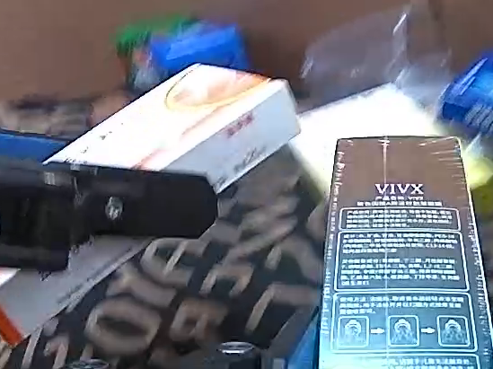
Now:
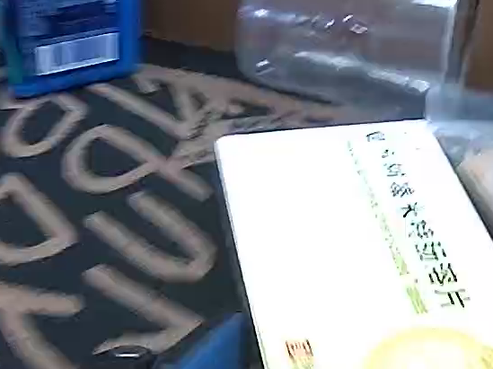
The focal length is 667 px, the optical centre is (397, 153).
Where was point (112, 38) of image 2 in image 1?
hidden
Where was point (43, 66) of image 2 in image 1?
hidden
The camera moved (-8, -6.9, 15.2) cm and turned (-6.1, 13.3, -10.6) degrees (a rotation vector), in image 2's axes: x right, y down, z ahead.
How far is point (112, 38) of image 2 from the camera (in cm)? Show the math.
Same point in image 1: hidden, so can't triangulate
Estimated depth: about 24.0 cm
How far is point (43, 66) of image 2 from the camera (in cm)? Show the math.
Same point in image 1: hidden, so can't triangulate
Estimated depth: about 22.6 cm
